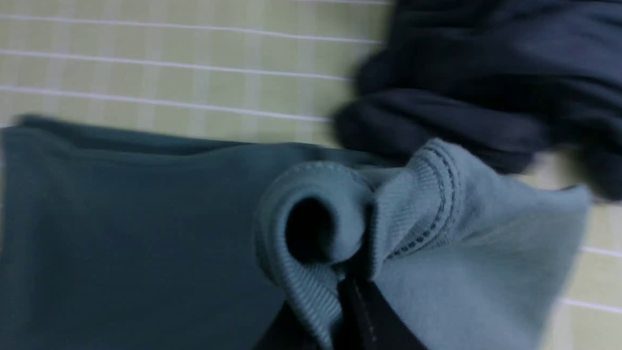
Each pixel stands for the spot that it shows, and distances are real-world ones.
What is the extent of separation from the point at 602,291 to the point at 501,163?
0.373 feet

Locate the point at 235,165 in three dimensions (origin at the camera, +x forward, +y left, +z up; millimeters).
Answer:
(391, 61, 8)

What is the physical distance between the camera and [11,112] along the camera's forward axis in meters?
0.448

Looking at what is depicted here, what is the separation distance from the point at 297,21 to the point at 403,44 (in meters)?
0.119

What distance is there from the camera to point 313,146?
1.266 feet

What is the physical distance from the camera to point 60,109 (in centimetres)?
44.2

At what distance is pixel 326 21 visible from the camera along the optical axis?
0.431 metres

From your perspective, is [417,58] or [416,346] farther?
[417,58]

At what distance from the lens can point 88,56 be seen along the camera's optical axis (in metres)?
0.453

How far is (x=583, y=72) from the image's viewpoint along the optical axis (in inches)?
11.83

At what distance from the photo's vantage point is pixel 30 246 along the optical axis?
0.407 metres

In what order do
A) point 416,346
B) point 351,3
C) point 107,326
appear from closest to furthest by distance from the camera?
point 416,346 < point 107,326 < point 351,3

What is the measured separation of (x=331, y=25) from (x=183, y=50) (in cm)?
13.5

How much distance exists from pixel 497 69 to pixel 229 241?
0.227 metres

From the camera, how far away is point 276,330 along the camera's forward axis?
8.7 cm

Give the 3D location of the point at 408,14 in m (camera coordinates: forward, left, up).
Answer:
(0.359, -0.072, 0.118)

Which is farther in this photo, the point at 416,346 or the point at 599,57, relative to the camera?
the point at 599,57

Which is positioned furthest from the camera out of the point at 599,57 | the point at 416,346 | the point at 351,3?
the point at 351,3

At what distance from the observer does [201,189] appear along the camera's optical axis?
0.392 metres

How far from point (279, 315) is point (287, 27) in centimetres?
37.7

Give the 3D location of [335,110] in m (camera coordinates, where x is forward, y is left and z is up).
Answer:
(0.401, -0.020, 0.053)

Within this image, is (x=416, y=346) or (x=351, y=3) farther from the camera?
(x=351, y=3)

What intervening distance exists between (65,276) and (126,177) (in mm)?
92
